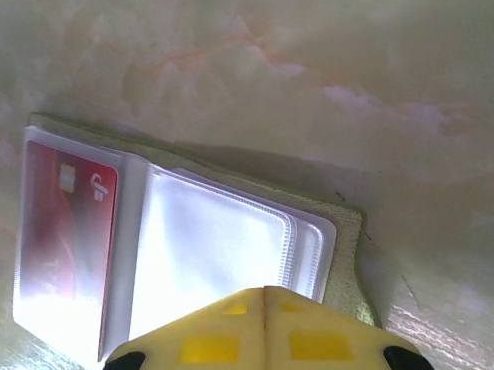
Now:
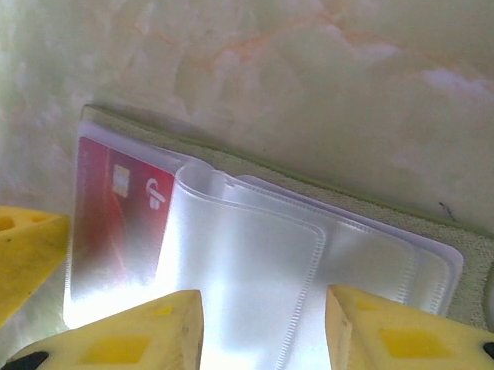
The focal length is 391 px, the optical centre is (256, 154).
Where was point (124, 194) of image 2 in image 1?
[70, 190]
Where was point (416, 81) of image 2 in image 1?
[319, 95]
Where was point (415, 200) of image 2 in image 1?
[318, 191]
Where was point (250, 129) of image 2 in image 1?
[187, 130]
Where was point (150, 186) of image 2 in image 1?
[94, 180]
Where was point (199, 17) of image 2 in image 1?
[145, 31]
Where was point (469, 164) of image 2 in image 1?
[358, 162]
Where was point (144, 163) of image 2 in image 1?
[88, 160]
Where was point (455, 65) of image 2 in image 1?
[347, 83]
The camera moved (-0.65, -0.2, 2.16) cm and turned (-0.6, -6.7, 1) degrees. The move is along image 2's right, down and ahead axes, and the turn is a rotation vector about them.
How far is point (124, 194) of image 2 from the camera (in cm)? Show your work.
Same point in image 1: (70, 190)
Lens distortion: small
Corrected for the turn = (70, 190) rotated by (0.6, 6.7, -1) degrees = (124, 187)
Shift in y = 187 − 194 = -7 px, too small to triangulate
Estimated depth ≈ 14.3 cm
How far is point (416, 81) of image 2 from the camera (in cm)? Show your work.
Same point in image 1: (319, 95)
Lens distortion: small
Corrected for the turn = (319, 95) rotated by (0.6, 6.7, -1) degrees = (366, 88)
Shift in x = 366 − 416 = -50 px
Pixels from centre = 366 − 256 = 110 px
Depth = (focal length × move right − pixels from centre × move ahead) / shift = (391 × (-0.65) − 110 × 2.16) / (-50) = (-254.15 − 237.6) / (-50) = -491.75 / (-50) = 9.8 cm
